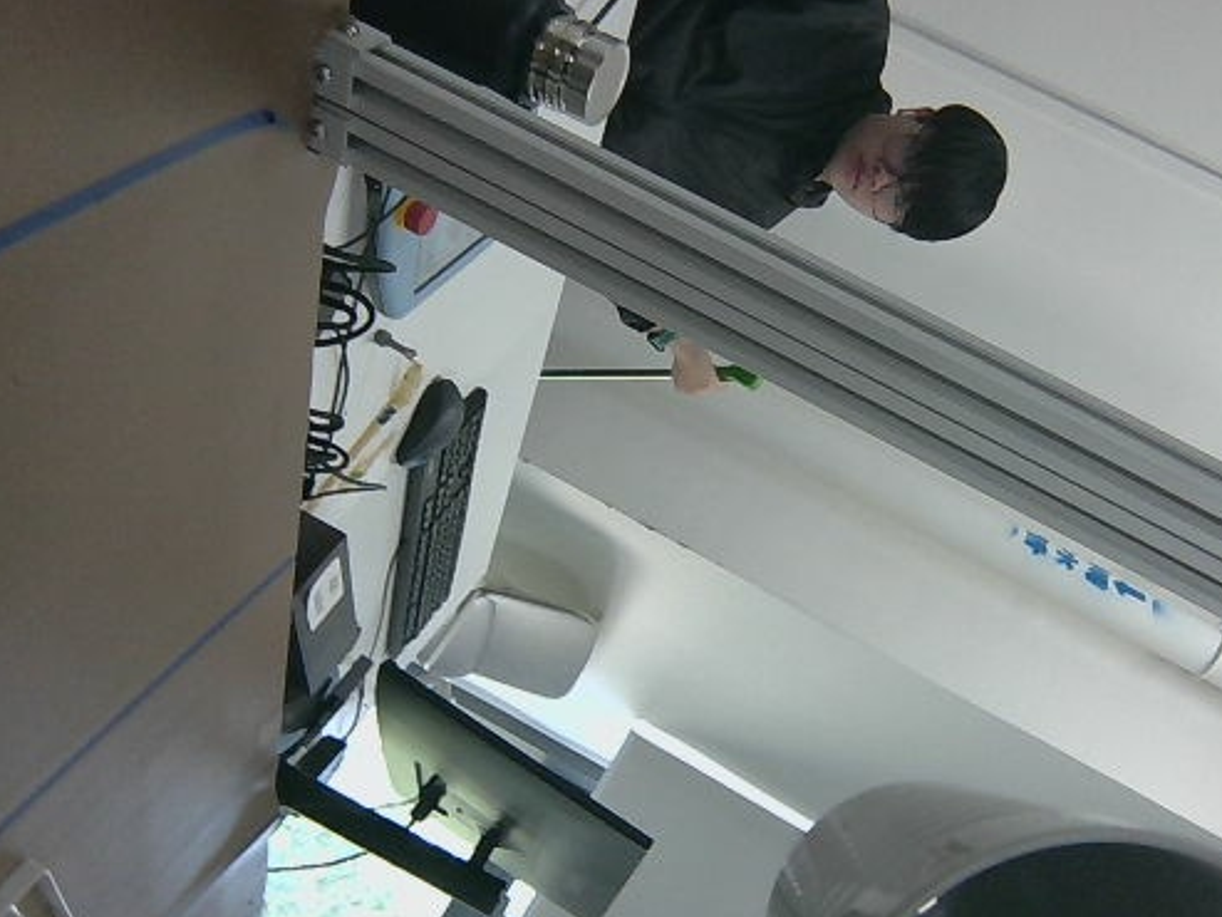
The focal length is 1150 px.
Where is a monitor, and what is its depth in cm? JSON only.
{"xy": [536, 824], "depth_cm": 117.8}
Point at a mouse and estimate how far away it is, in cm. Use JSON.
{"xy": [437, 417], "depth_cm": 123.7}
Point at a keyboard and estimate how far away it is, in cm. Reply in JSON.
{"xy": [442, 479], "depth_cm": 137.7}
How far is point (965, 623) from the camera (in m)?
2.566
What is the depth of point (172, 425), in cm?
62.2
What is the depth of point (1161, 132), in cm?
231.5
